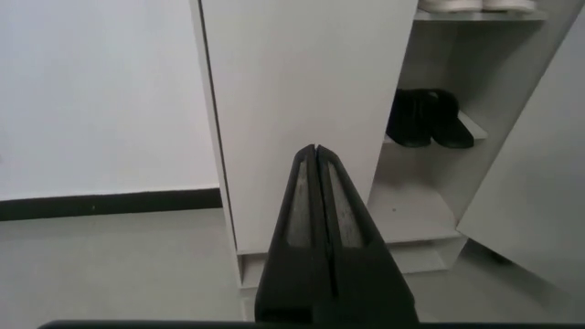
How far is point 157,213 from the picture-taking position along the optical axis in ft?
2.649

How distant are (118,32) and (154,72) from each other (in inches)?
3.44

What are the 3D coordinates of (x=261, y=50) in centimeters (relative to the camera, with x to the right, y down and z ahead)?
(-3.3, -12.8, 32.7)

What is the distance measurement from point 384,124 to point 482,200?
0.291m

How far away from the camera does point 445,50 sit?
64.5 cm

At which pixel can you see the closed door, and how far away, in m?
(292, 91), 0.363 m

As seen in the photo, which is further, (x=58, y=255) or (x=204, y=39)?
(x=58, y=255)

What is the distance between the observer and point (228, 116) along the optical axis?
14.54 inches

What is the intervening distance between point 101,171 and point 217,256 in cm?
34.7

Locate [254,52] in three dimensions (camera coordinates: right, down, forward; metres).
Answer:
(-0.041, -0.126, 0.327)

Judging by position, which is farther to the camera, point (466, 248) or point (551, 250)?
point (466, 248)

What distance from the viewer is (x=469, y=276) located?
0.712 meters

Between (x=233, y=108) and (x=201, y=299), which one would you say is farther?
(x=201, y=299)

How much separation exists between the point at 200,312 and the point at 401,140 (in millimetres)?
532

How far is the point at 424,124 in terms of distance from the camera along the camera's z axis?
1.793ft

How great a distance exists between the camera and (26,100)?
59.6cm

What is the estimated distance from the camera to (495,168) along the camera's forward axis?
1.692ft

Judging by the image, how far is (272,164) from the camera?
429 mm
